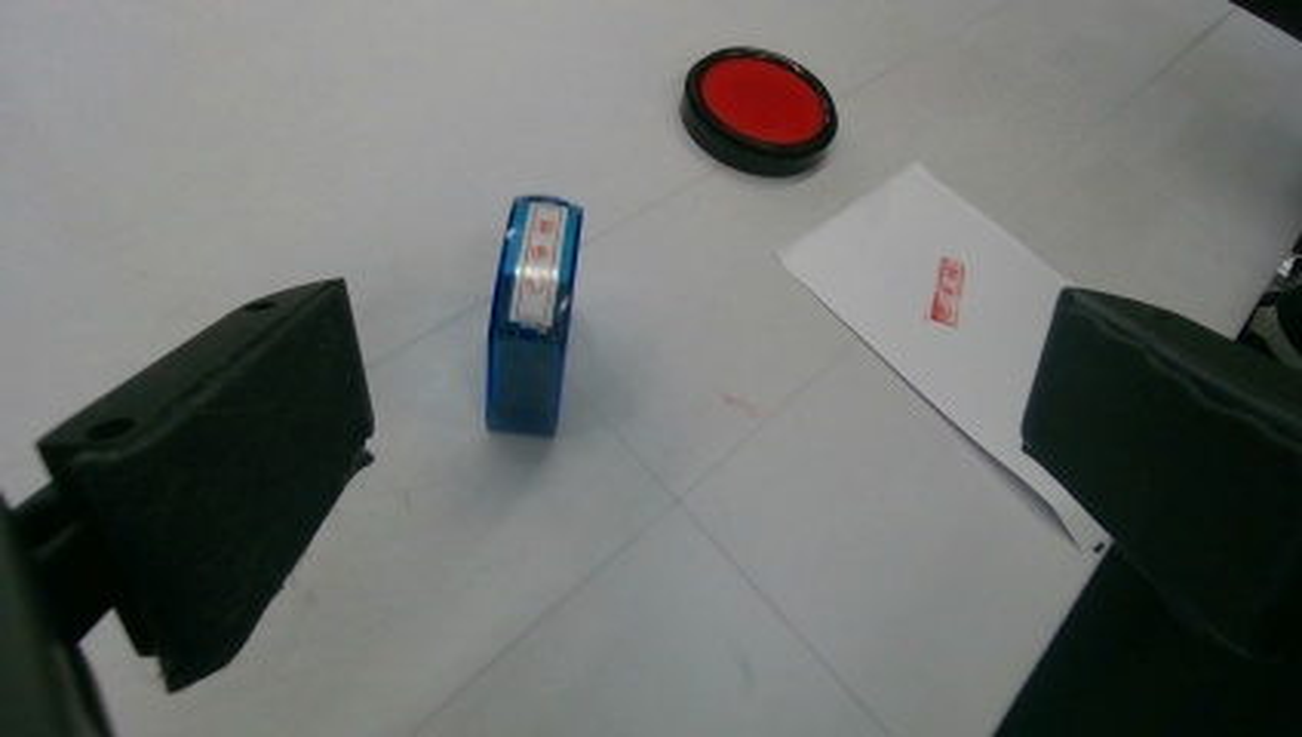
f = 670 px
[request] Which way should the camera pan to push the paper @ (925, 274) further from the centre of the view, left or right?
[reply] left
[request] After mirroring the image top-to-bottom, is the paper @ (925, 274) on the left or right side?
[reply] right
